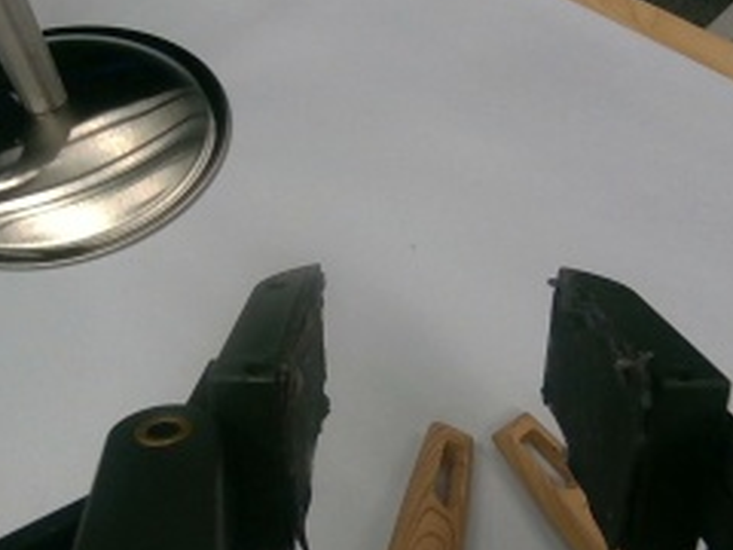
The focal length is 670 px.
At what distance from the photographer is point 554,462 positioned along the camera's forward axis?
212 millimetres

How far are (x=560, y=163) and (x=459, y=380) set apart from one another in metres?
0.121

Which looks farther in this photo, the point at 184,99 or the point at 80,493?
the point at 184,99

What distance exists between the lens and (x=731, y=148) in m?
0.310

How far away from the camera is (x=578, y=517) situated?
0.642ft

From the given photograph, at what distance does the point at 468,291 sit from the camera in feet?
0.848

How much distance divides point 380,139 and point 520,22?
119 mm

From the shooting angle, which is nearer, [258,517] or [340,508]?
[258,517]

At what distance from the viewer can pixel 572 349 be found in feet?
0.296

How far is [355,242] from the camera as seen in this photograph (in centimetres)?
27.0

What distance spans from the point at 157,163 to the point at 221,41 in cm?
9.2

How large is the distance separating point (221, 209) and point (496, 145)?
0.127 meters

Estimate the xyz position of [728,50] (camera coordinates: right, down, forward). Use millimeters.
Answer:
(211, -131, 387)

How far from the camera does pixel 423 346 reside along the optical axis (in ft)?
0.799

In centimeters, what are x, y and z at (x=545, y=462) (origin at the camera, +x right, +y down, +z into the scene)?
(5.8, 6.1, 21.5)

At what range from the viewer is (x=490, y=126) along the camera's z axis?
312 millimetres

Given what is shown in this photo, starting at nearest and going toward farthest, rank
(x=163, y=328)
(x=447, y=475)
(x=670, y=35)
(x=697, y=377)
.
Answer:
(x=697, y=377)
(x=447, y=475)
(x=163, y=328)
(x=670, y=35)

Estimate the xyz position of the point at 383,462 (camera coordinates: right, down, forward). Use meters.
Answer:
(0.006, 0.062, 0.218)

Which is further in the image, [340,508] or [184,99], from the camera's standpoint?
[184,99]

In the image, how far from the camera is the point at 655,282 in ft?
0.868

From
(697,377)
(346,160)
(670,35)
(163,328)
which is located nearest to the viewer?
(697,377)

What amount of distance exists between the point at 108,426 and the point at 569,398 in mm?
176
